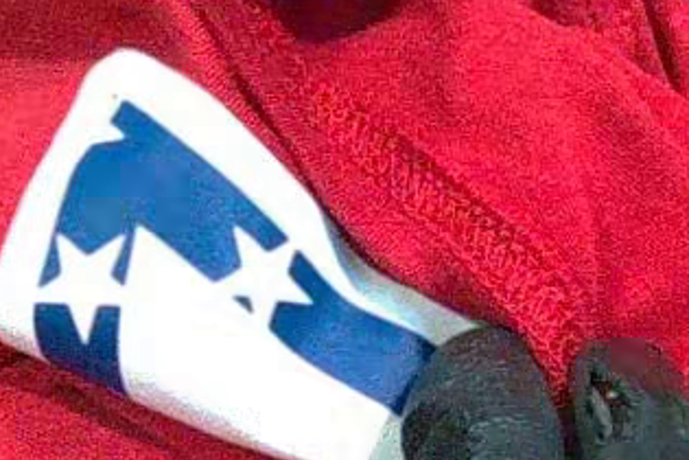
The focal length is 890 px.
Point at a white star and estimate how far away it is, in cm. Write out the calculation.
Position in the image: (84, 285)
Endpoints: (80, 250), (80, 340)
Size in the image = 340 - 250 = 90 px
Actual size ≈ 1.1 cm
Depth = focal length * actual size / size in the image = 890 * 1.1 / 90 = 10.9 cm
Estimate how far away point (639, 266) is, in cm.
10.5
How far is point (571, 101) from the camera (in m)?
0.107
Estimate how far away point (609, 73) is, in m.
0.110
